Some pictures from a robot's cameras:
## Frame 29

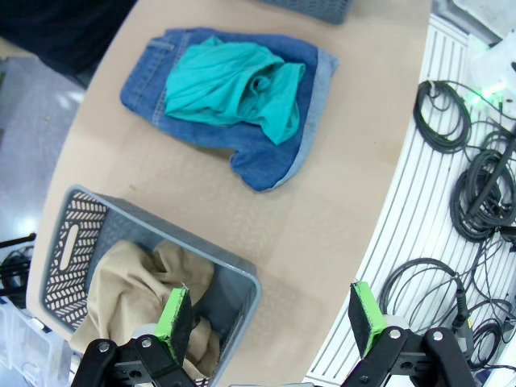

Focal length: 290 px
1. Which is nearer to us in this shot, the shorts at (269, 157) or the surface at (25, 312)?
The shorts at (269, 157)
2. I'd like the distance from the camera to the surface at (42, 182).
53.6 in
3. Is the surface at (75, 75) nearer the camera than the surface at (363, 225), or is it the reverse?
The surface at (363, 225)
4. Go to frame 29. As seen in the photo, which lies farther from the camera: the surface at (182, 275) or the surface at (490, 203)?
The surface at (490, 203)
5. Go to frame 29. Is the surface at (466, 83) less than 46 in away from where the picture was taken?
Yes
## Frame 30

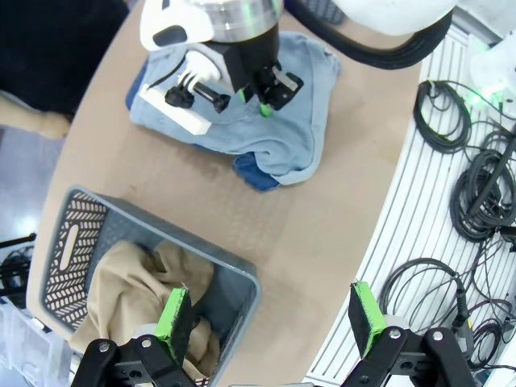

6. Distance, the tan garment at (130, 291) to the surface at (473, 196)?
28.3 in
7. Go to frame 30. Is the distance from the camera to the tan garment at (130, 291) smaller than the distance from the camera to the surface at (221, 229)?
Yes
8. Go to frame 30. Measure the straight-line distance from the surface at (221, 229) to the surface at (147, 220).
5.2 in
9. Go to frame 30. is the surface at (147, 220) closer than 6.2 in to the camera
No
